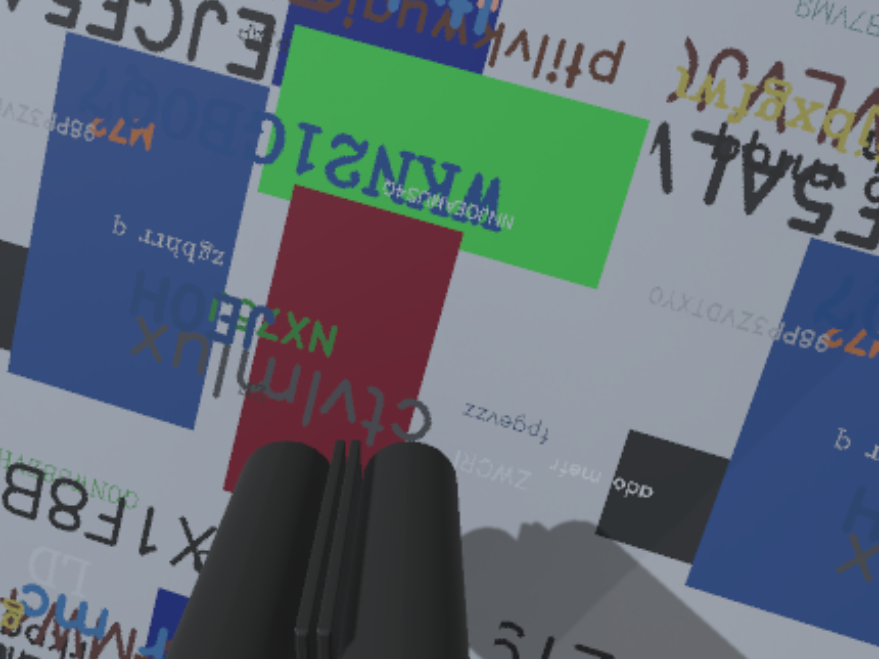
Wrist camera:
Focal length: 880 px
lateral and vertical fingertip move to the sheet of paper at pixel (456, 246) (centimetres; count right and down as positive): 1.5, -3.0
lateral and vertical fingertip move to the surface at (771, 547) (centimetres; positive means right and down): 6.4, 1.4
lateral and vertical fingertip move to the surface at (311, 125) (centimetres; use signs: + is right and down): -0.7, -4.8
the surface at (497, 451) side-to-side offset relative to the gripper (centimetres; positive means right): 2.2
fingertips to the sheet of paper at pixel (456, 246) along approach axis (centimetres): 2.6
